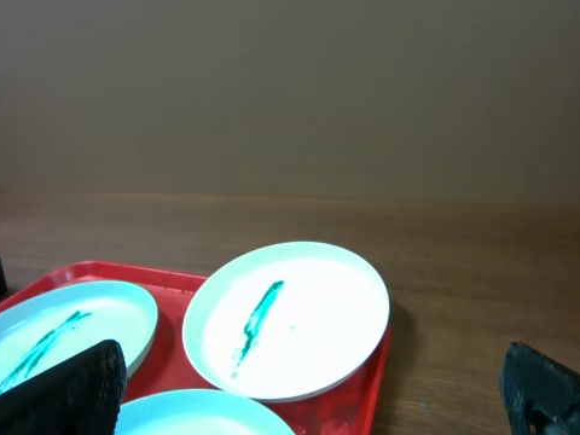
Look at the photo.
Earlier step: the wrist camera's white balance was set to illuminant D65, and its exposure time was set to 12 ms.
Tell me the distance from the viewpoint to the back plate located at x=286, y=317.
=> approximately 0.363 metres
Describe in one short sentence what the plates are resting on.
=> The plates are on a red tray.
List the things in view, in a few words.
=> plates, red tray, wooden table, black gripper fingers
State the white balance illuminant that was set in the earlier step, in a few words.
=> D65
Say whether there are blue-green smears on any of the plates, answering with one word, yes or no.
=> Yes
